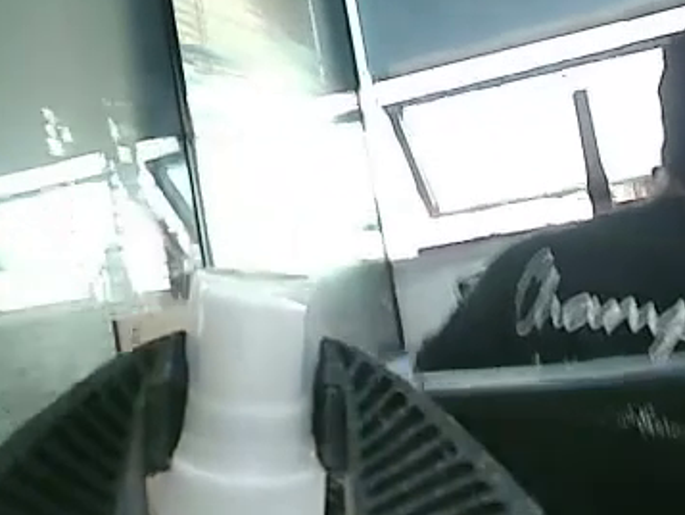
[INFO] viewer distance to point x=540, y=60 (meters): 2.16
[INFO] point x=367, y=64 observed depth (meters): 2.25
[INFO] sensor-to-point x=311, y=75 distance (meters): 1.91
